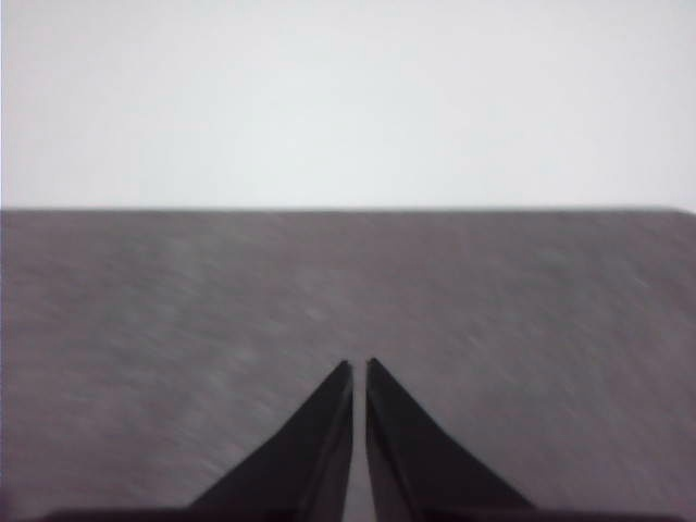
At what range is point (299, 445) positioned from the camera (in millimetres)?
82

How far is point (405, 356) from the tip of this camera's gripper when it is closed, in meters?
0.367

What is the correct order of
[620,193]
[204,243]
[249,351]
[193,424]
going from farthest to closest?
[620,193] > [204,243] > [249,351] > [193,424]

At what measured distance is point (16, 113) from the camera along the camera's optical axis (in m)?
0.718

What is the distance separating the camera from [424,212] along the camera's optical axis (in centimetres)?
77.8

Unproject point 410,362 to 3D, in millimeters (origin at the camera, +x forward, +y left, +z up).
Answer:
(473, -52, -100)

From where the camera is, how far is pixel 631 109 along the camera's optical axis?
699 mm

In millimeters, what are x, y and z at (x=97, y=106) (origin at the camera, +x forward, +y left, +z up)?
(712, 374, 222)

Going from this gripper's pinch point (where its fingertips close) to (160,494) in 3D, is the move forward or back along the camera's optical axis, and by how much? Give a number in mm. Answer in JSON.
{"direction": "forward", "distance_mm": 226}

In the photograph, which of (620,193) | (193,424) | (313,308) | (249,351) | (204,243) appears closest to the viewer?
(193,424)

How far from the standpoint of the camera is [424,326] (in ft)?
1.711

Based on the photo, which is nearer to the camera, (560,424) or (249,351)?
(560,424)

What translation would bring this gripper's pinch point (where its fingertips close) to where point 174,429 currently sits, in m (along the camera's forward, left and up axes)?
(0.278, 0.149, -0.109)

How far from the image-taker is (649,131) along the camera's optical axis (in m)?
0.713

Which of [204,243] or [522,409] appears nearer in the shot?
[522,409]

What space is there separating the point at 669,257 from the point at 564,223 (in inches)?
5.66

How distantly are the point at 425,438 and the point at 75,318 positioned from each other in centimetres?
55.0

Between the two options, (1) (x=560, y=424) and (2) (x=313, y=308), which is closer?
(1) (x=560, y=424)

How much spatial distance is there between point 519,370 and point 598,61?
0.459 metres

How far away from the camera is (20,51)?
67.6cm

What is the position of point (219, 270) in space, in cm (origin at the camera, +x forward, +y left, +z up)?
(62.0, 17.4, -1.4)

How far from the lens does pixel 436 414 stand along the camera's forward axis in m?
0.417

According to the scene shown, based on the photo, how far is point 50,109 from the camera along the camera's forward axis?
71.5 cm

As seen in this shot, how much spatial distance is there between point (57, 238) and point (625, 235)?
807 mm

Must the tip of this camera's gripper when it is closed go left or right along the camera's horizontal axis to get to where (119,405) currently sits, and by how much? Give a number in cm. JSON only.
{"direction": "left", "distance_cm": 20.5}

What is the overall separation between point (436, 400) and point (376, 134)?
0.429 metres

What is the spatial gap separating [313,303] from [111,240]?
330 mm
